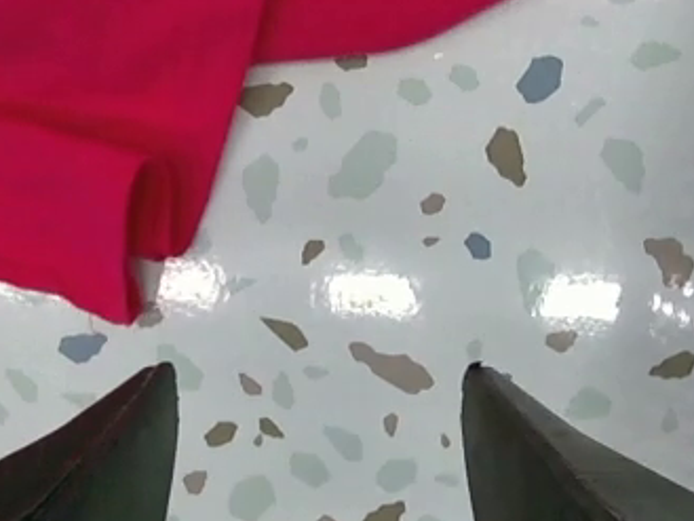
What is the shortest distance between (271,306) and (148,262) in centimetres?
4.7

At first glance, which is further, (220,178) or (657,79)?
(220,178)

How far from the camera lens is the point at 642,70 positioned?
0.853ft

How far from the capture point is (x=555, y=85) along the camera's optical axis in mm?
264

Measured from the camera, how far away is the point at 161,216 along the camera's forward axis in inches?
11.04

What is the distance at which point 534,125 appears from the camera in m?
0.267

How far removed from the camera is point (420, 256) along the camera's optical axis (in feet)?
0.922

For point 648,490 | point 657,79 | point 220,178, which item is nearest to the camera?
point 648,490

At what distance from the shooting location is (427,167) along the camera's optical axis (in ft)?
0.901

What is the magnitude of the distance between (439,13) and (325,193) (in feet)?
0.223

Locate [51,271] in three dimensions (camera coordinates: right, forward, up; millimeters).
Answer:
(-104, 290, -4)

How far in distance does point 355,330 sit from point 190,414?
0.231 ft

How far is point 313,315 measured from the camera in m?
0.290

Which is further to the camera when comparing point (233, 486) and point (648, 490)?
point (233, 486)

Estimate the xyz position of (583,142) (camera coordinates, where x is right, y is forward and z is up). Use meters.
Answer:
(0.075, 0.267, 0.037)

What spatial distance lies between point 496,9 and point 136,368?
0.176m

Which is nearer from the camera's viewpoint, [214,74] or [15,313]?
[214,74]

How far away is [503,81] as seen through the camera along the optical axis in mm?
266

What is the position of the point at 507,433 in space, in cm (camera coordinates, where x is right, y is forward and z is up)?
(2.2, 11.4, -2.4)

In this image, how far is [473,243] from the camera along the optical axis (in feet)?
0.912

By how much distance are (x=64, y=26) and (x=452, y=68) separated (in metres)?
0.126

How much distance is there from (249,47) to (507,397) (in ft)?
0.565

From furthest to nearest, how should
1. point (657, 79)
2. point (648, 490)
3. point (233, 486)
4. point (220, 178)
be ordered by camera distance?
point (233, 486) > point (220, 178) > point (657, 79) > point (648, 490)
